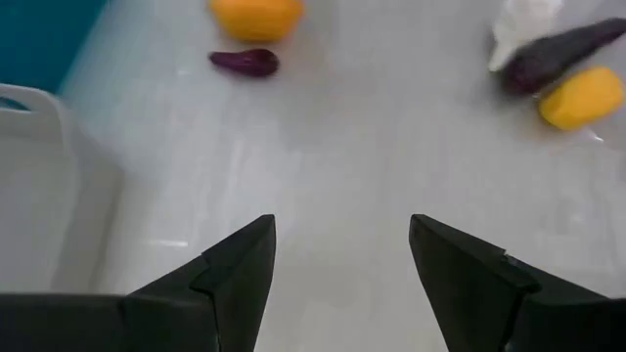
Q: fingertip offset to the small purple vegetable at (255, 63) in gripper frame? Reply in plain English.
6.2 cm left, 5.6 cm up and 19.0 cm forward in the gripper frame.
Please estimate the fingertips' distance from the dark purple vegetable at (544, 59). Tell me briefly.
Around 27.9 cm to the dark purple vegetable at (544, 59).
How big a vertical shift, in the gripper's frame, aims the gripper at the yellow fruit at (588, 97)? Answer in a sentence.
The yellow fruit at (588, 97) is 3.0 cm up.
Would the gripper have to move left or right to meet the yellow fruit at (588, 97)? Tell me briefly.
Looks like right.
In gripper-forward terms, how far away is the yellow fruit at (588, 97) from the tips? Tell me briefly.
17.7 cm from the fingertips.
